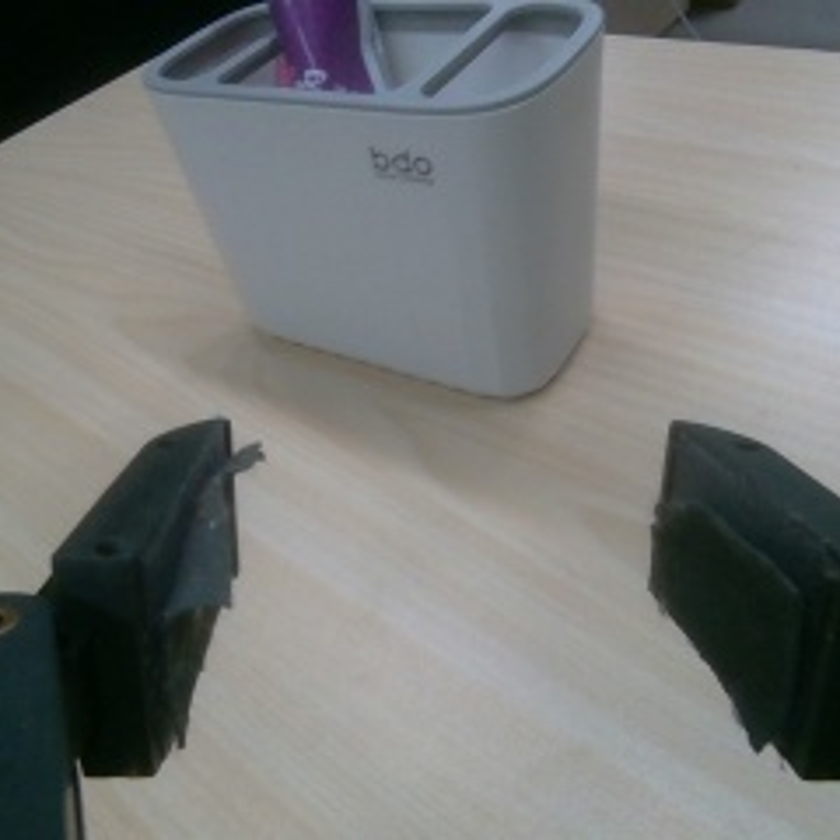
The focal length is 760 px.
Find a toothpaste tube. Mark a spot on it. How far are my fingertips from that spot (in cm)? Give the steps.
Where the fingertips would meet: at (436, 464), depth ~ 11.2 cm
Toothpaste tube: at (334, 64), depth ~ 26.7 cm
Ahead = object depth - fingertip depth = 26.7 - 11.2 = 15.5 cm
Right of the fingertips ~ -2.4 cm
Down from the fingertips ~ -13.1 cm
Straight-line distance = sqrt(ahead**2 + right**2 + down**2) = sqrt(15.5**2 + (-2.4)**2 + (-13.1)**2) = 20.4 cm
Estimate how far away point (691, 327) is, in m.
0.29
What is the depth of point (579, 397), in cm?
27.4
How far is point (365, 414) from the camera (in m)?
0.29
